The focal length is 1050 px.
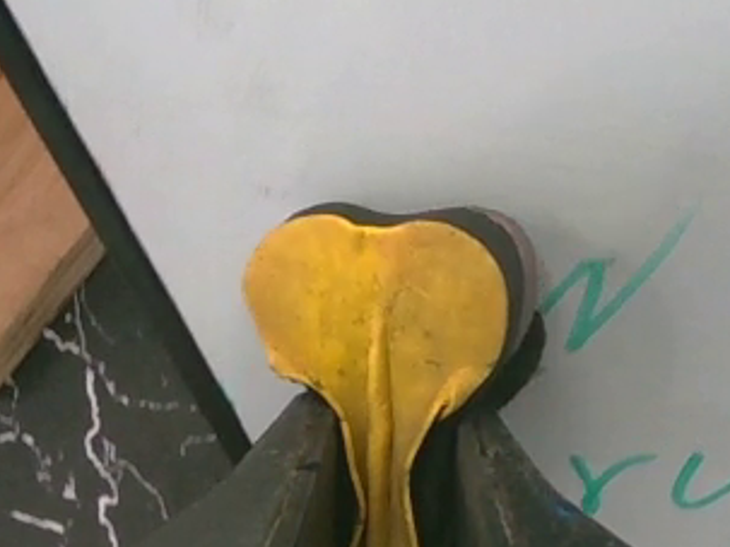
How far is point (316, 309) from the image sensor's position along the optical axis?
0.128m

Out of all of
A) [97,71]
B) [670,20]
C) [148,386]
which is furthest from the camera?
[148,386]

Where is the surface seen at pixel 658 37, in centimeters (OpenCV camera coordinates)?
(3.3, -2.6, 11.6)

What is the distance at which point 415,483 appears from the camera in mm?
128

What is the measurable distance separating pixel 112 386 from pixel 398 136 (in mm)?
173

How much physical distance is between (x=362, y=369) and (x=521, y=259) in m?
0.024

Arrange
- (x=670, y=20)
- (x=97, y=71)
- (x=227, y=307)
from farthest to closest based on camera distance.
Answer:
(x=227, y=307), (x=97, y=71), (x=670, y=20)

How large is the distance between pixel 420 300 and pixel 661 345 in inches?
1.68

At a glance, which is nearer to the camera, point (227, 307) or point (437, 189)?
point (437, 189)

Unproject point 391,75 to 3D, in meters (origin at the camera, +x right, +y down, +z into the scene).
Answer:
(0.003, -0.024, 0.127)

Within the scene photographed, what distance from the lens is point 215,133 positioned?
138 mm

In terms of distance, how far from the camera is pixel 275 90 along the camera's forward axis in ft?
0.432

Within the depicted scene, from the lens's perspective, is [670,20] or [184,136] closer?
[670,20]

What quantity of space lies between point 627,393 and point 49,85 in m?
0.093

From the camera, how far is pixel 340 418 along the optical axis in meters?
0.130

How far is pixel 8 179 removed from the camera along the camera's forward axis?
0.971ft

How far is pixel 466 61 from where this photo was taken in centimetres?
12.3

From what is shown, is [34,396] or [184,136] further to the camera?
[34,396]

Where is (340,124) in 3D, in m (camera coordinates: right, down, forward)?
(-0.003, -0.019, 0.133)

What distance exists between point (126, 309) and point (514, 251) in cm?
18.0

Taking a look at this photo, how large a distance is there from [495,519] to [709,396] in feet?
0.223

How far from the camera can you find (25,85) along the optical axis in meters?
0.140

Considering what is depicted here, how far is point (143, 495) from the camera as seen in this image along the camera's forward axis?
270 mm
